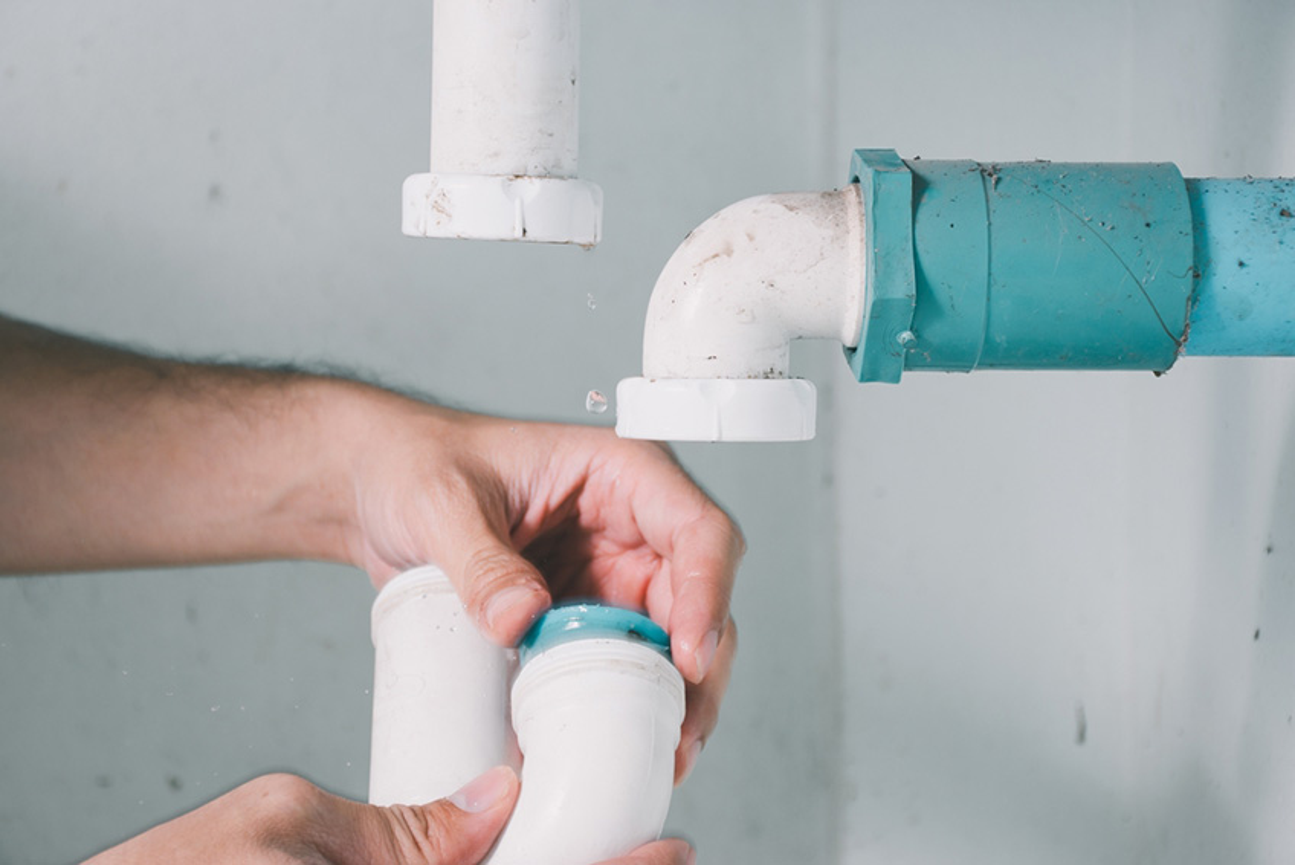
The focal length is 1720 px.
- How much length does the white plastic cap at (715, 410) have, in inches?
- Around 2.0 inches, longest side.
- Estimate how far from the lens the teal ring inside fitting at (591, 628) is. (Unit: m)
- 0.511 meters, roughly.
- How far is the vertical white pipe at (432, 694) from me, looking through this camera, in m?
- 0.549 meters from the camera.
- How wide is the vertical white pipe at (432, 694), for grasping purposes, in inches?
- Close to 1.7 inches.
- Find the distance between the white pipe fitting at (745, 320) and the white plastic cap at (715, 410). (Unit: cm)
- They're about 2.5 centimeters apart.
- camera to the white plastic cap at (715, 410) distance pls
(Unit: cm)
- Somewhere near 44.8 centimeters.
